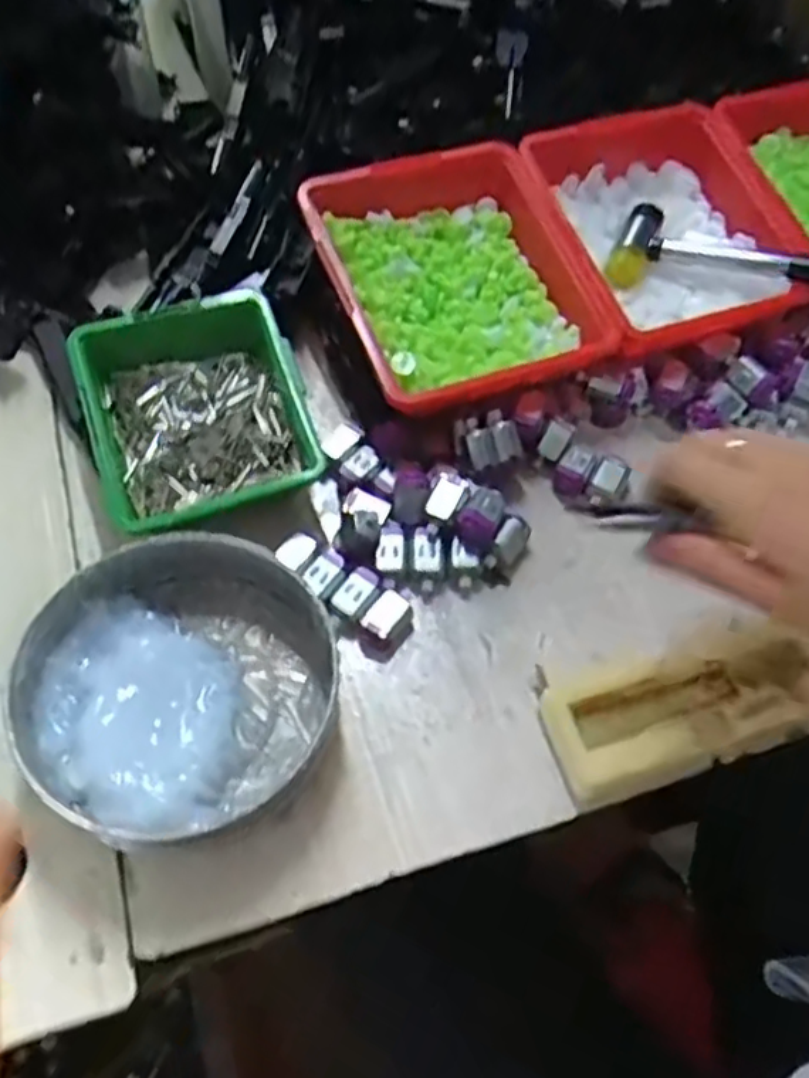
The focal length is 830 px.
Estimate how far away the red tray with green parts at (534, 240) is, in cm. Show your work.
Opposite edges: (401, 157), (510, 392)
Actual span ≈ 15.3 cm
Apparent span = √((510 − 401)² + (392 − 157)²) = 259 px
Depth = focal length × actual span ÷ apparent span = 830 × 15.3 ÷ 259 = 49.0 cm
